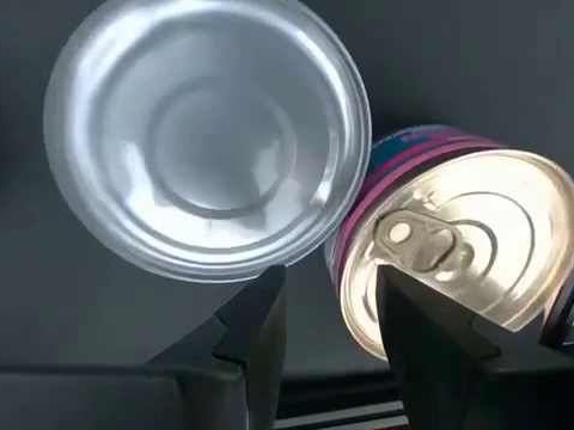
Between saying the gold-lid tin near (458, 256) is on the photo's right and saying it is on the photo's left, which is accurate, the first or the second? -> the first
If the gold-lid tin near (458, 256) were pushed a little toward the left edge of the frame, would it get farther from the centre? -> no
